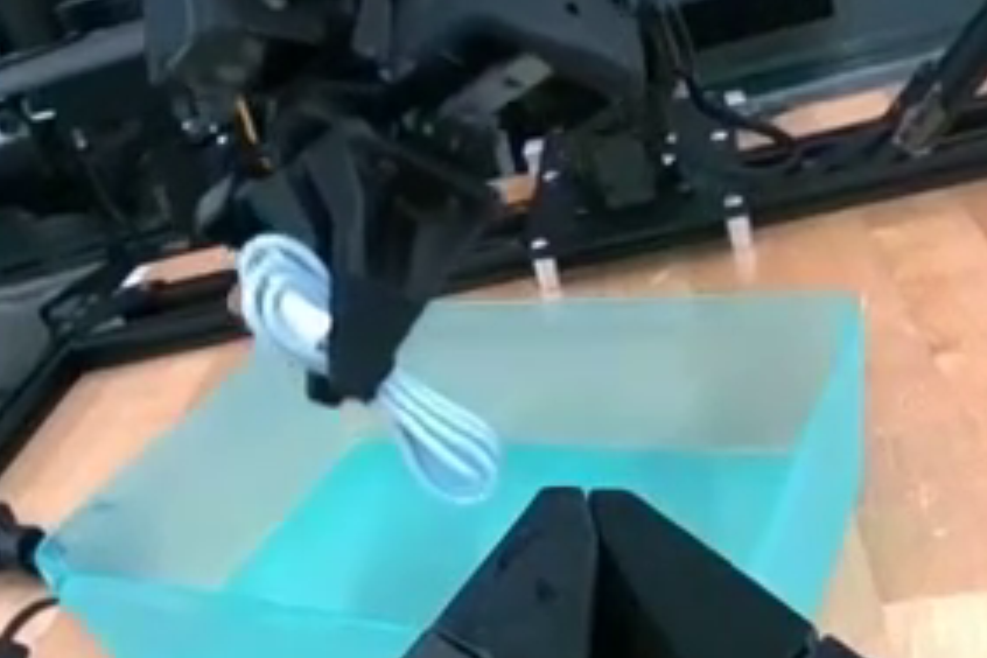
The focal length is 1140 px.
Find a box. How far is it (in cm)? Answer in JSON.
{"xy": [260, 561], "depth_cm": 47.3}
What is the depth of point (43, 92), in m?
1.012
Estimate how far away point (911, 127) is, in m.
0.594
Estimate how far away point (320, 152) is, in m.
0.360
